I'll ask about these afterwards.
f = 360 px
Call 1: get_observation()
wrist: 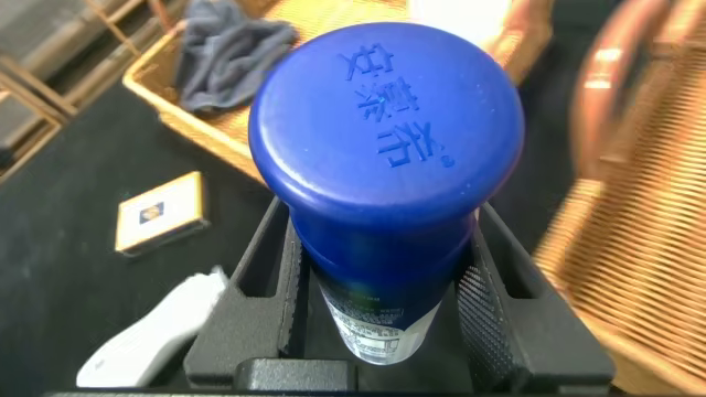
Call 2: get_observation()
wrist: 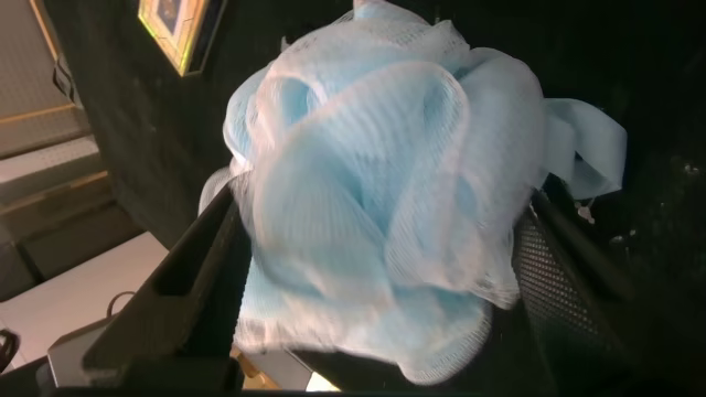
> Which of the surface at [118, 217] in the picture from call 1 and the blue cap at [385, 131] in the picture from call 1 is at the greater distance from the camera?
surface at [118, 217] in the picture from call 1
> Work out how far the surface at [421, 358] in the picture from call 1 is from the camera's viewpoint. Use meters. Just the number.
0.249
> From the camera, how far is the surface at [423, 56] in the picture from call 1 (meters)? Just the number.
0.075
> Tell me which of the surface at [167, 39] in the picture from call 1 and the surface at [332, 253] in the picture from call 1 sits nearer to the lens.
surface at [332, 253] in the picture from call 1
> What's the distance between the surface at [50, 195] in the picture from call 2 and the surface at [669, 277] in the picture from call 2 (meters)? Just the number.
2.492
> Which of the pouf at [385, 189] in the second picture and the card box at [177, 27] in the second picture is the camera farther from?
card box
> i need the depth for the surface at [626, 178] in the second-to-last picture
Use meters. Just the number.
0.270
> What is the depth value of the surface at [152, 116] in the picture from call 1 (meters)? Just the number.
0.499
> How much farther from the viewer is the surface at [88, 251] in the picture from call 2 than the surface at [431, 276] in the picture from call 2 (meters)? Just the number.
1.800
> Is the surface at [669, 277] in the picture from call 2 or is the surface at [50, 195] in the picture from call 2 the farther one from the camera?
surface at [50, 195] in the picture from call 2
